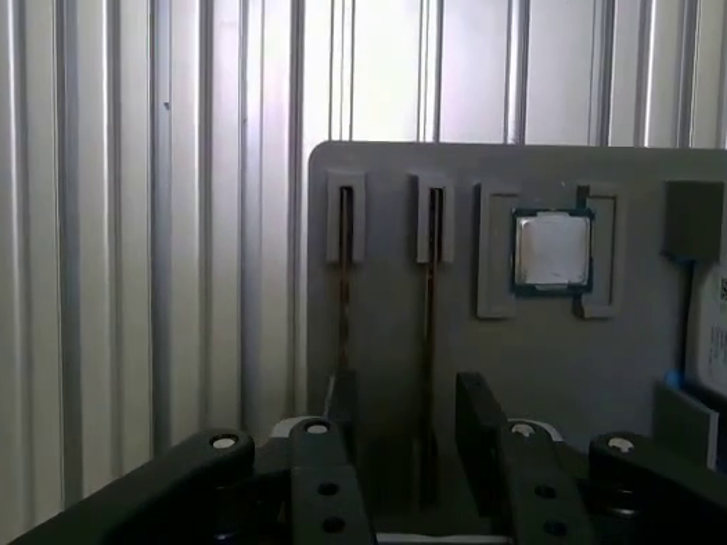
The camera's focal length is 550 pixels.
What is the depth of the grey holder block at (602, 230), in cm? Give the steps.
True size ≈ 5.8 cm
Edges: (601, 317), (603, 184)
Size in the image = √((603 − 601)² + (317 − 184)²) = 133 px
Distance from the camera = focal length × true size / size in the image = 550 × 5.8 / 133 = 24.0 cm
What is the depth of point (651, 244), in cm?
24.5
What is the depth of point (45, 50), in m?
0.235
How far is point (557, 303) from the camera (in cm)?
24.5
